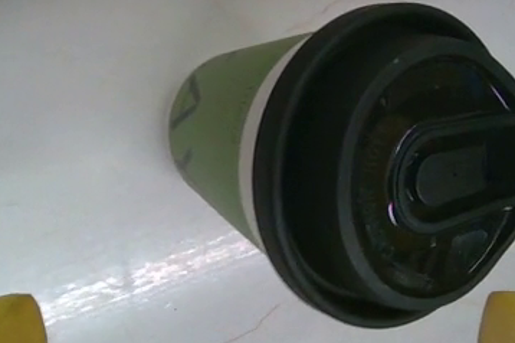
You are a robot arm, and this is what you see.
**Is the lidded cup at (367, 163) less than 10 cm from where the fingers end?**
Yep.

